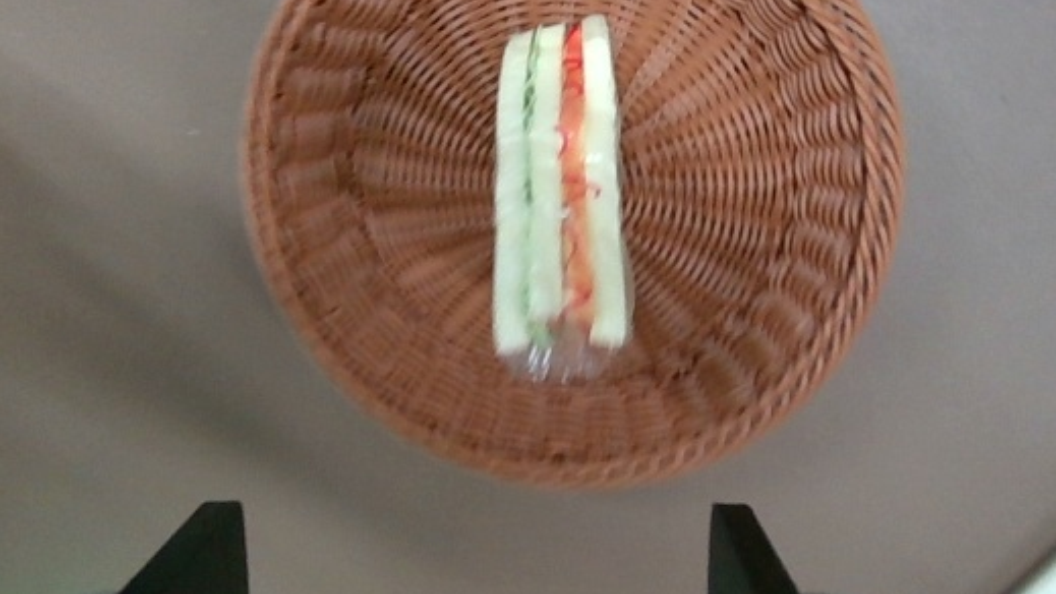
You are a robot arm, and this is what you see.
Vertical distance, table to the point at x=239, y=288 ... 0.0 centimetres
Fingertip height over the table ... 25.8 centimetres
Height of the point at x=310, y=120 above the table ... 2.9 centimetres
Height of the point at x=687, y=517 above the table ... 0.0 centimetres
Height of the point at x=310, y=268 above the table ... 3.5 centimetres
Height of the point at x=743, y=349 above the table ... 2.6 centimetres
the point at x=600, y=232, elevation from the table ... 10.1 centimetres
